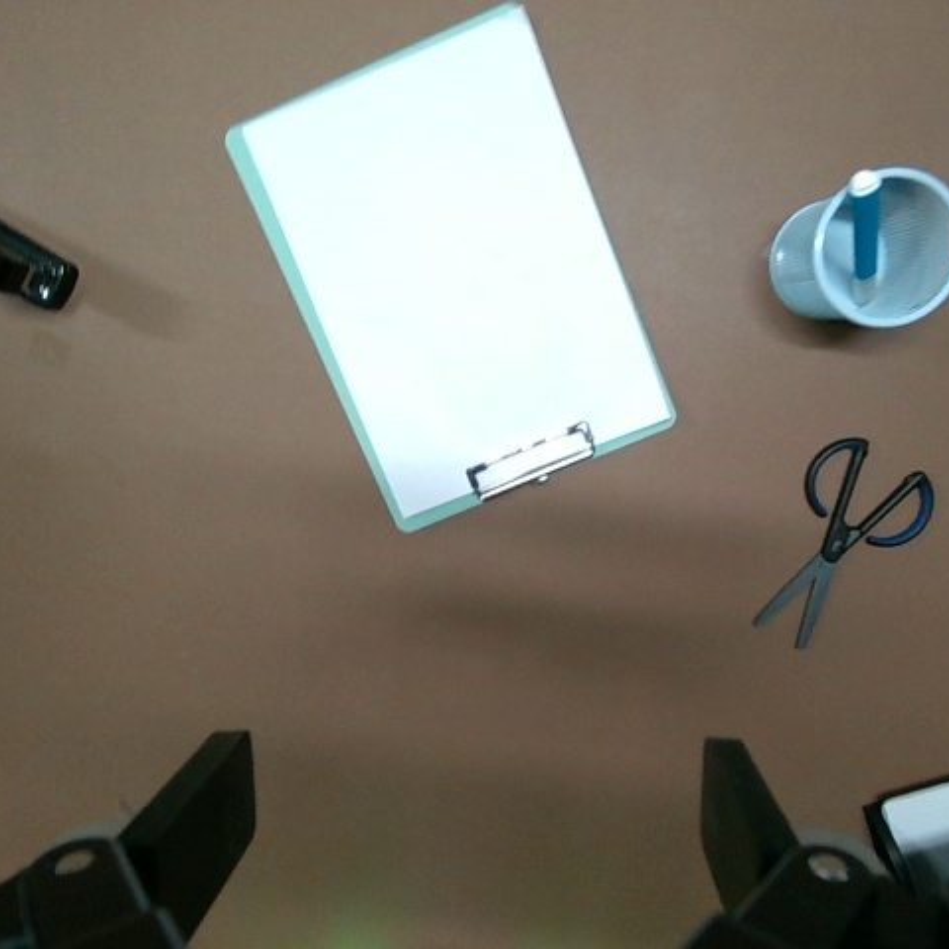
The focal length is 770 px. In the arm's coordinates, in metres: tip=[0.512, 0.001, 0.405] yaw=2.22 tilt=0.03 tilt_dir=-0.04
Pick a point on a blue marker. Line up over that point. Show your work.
Blue marker: at (864, 232)
Going straight down, the gripper lands at: (526, 481)
Offset right in the image ≈ 0.208 m
Offset up in the image ≈ 0.161 m
Image right, in the arm's axes = (cos(yaw), sin(yaw)) = (cos(2.22), sin(2.22)) = (-0.605, 0.797)
Image up, in the arm's axes = (-sin(yaw), cos(yaw)) = (-0.797, -0.605)
Move = offset right * image right + offset up * image up = 0.208 * (-0.605, 0.797) + 0.161 * (-0.797, -0.605) = (-0.254, 0.068) m
New position = tip + move = (0.512, 0.001) + (-0.254, 0.068) = (0.258, 0.069) m
Length of the move = sqrt((-0.254)^2 + 0.068^2) = 0.263 m
Already lined up (within 0.02 m)? 0.263 >= 0.02, so no
